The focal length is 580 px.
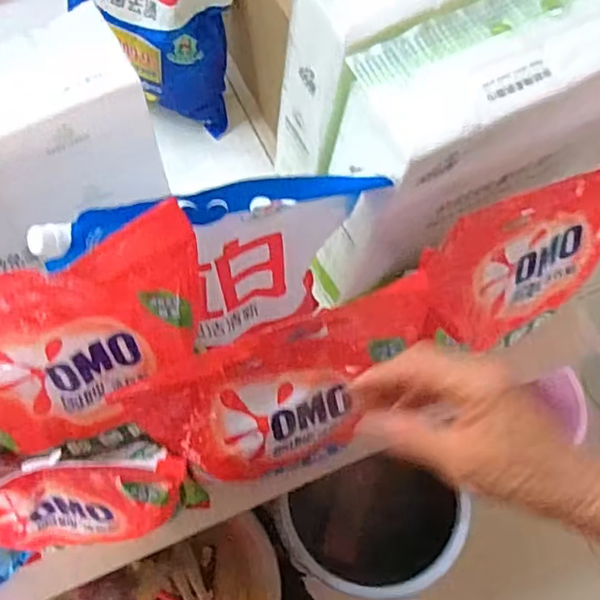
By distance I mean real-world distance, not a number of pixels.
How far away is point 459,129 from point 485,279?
0.182 meters

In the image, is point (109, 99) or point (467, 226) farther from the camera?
point (467, 226)

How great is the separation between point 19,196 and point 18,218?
2.5 cm

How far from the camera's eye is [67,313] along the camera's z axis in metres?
0.436

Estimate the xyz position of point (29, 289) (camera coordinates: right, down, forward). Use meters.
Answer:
(-0.197, -0.008, 0.405)

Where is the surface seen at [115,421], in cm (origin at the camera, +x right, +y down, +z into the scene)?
(-18.2, 12.0, 54.7)

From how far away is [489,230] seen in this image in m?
0.588

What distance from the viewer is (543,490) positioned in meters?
0.303

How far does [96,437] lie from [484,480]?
1.286 ft

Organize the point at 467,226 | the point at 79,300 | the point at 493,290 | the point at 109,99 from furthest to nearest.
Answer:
the point at 493,290 → the point at 467,226 → the point at 109,99 → the point at 79,300

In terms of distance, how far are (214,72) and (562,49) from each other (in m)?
0.482

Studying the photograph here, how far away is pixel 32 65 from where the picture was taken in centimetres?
47.8

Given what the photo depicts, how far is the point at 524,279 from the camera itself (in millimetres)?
678

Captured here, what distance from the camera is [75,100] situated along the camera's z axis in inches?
18.71

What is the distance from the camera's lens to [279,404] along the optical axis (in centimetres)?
55.0

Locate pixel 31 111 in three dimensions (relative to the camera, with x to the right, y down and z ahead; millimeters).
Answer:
(-214, -149, 460)

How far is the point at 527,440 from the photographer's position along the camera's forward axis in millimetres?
302

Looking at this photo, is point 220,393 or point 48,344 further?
point 220,393

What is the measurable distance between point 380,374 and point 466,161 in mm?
280

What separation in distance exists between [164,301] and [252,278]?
0.593ft

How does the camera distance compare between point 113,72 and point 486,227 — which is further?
point 486,227

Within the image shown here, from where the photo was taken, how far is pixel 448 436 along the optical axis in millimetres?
316

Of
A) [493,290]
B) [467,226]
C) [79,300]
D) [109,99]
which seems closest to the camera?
[79,300]
